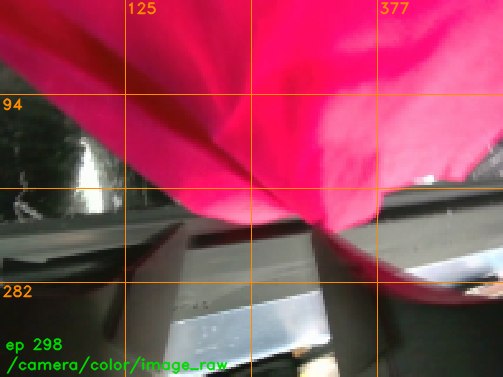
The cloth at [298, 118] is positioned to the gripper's right.
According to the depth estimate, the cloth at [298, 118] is 10.3 centimetres from the camera.
